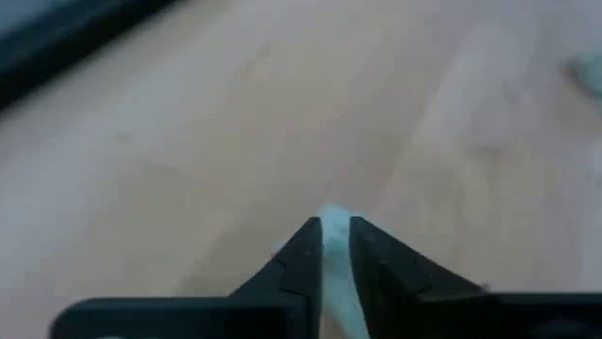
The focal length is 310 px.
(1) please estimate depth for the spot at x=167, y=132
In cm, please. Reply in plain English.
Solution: It's about 14.1 cm away.
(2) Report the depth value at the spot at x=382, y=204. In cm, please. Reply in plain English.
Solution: I'd estimate 13.7 cm.
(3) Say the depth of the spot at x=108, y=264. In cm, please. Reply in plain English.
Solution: I'd say 11.1 cm.
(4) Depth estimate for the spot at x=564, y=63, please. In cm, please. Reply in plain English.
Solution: About 20.4 cm from the camera.
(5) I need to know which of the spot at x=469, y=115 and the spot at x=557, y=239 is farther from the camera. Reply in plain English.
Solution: The spot at x=469, y=115, by depth.
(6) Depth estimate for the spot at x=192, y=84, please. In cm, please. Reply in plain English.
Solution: Roughly 15.6 cm from the viewpoint.
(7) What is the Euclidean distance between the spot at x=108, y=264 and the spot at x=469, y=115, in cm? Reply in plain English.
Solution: Around 18.4 cm.
